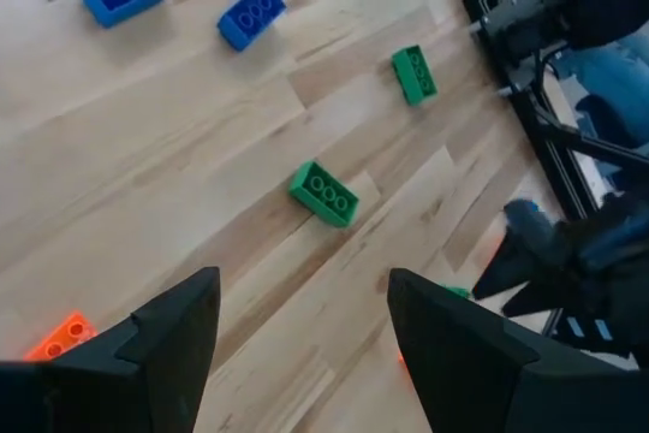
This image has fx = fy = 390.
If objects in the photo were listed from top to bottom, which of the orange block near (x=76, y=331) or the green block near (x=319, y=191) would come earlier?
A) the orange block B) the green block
B
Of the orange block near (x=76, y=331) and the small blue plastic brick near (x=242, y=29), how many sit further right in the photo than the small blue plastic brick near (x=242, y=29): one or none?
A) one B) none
B
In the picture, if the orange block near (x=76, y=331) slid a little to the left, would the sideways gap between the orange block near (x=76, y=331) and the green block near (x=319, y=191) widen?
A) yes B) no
A
